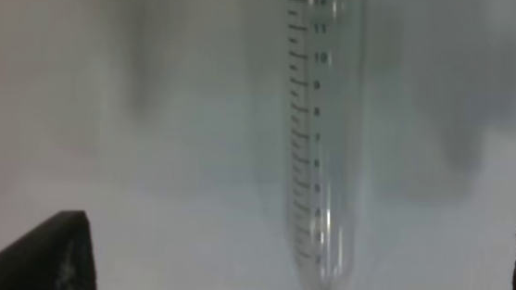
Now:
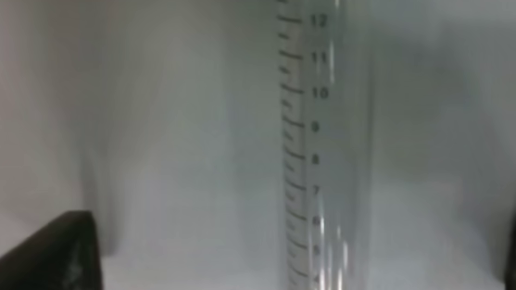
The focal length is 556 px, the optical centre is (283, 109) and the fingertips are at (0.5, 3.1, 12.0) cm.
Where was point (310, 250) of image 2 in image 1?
[312, 189]
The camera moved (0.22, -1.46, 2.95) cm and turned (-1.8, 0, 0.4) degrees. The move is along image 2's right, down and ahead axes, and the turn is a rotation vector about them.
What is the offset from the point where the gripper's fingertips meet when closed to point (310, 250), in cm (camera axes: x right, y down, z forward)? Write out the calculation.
Match in image 1: (312, 189)
Lens distortion: small
Corrected for the turn = (312, 189) rotated by (1.8, 0, -0.4) degrees = (312, 171)
Disparity in y = 171 - 250 = -79 px
Pixels from centre = 171 - 109 = 62 px
Depth = (focal length × move down - pixels from centre × move ahead) / disparity = (556 × (-1.46) - 62 × 2.95) / (-79) = (-811.76 - 182.9) / (-79) = -994.66 / (-79) = 12.6 cm
Right of the camera = (x - centre x) × depth / focal length = (310 - 283) × 12.6 / 556 = 0.6 cm
Down from the camera = (y - centre y) × depth / focal length = (250 - 109) × 12.6 / 556 = 3.2 cm
Offset = (right, down, depth) - fingertips = (0.6, 3.2, 12.6) - (0.5, 3.1, 12.0) = (0.1, 0.1, 0.6) cm
Between the fingers? maybe
